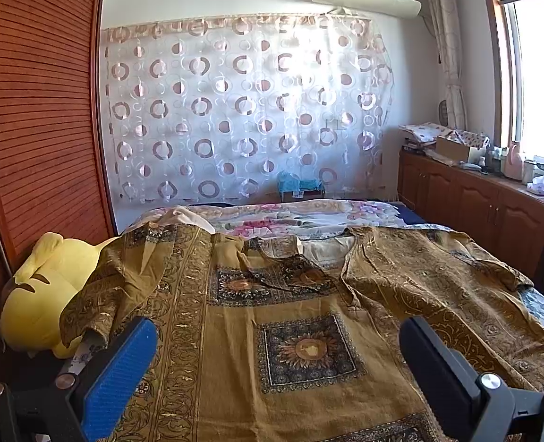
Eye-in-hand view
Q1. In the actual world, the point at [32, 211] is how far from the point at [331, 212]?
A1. about 125.9 cm

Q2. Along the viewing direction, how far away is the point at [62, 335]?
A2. about 28.1 cm

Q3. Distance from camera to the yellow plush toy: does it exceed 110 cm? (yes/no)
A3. no

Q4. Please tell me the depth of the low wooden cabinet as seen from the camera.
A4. about 140.9 cm

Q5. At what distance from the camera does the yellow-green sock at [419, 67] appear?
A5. not found

